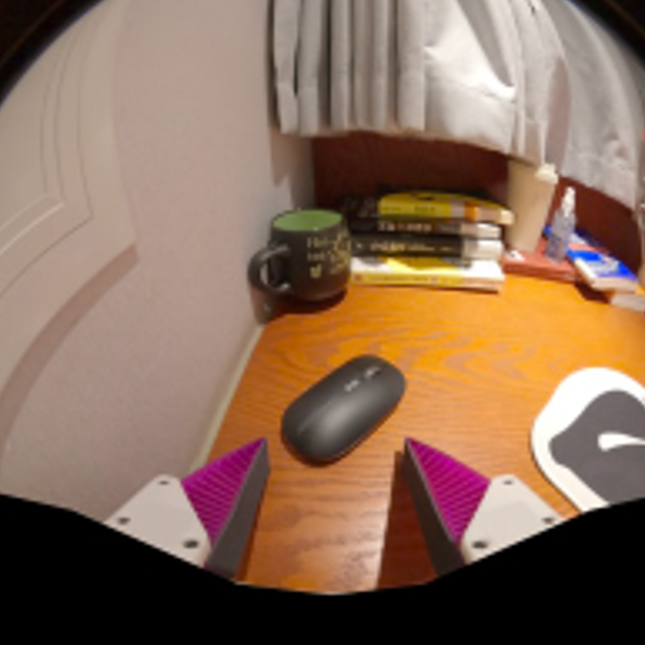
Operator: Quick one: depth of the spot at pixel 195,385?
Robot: 20.2 centimeters.
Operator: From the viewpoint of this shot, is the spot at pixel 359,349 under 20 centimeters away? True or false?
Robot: False.
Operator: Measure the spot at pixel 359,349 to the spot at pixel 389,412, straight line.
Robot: 8.5 centimeters.
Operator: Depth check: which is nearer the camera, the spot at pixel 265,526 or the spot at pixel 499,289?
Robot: The spot at pixel 265,526.
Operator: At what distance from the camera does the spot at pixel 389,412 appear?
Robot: 21.6 centimeters.
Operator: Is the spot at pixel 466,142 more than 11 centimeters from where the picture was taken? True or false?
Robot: True.
